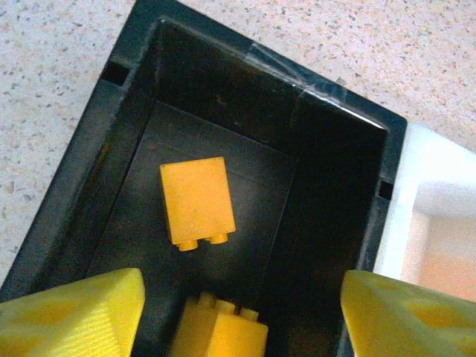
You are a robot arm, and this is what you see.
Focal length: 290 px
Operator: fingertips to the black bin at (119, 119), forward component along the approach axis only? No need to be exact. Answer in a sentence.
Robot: Depth-wise, along the approach, the black bin at (119, 119) lies in front of the fingers by 0.03 metres.
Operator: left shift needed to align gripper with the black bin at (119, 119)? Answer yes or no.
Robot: yes
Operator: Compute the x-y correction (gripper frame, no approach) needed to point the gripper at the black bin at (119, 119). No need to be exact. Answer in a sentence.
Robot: The gripper should go 0.04 metres to the left and 0.05 metres up.
